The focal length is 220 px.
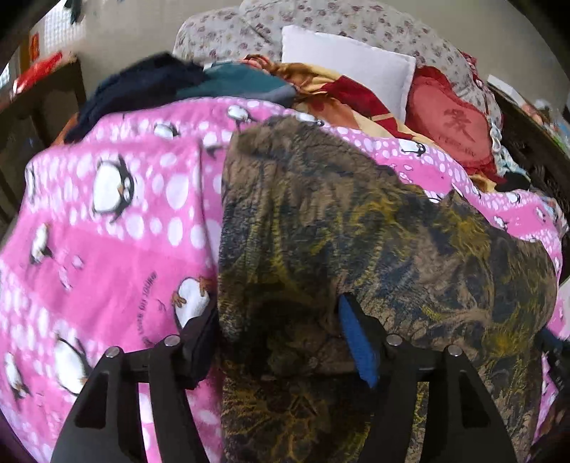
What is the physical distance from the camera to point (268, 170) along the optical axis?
0.10 meters

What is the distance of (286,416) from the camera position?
77mm

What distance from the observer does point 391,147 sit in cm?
30.1

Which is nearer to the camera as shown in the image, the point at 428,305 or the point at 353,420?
the point at 353,420

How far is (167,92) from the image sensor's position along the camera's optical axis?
26.4 centimetres

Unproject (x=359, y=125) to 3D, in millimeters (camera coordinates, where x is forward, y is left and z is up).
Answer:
(390, -156, 236)

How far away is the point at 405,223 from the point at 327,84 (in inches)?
17.23

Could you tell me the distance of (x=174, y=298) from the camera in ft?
0.36

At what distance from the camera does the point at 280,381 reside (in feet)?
0.29

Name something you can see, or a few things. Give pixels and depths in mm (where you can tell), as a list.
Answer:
- floral quilt (320, 21)
- red heart-shaped cushion (452, 124): 449 mm
- pink penguin-print blanket (106, 221): 121 mm
- white pillow (349, 67): 429 mm

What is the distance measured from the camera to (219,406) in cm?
8.7

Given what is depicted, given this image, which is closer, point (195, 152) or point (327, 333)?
point (327, 333)

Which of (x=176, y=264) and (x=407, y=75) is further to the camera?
(x=407, y=75)

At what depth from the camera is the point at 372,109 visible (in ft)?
1.32

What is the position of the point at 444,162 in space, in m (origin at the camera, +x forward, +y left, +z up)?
(0.288, -0.279, 0.134)

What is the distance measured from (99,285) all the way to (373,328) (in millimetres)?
165

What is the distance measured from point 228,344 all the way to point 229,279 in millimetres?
30

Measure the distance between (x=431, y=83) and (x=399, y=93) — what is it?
17.9 centimetres
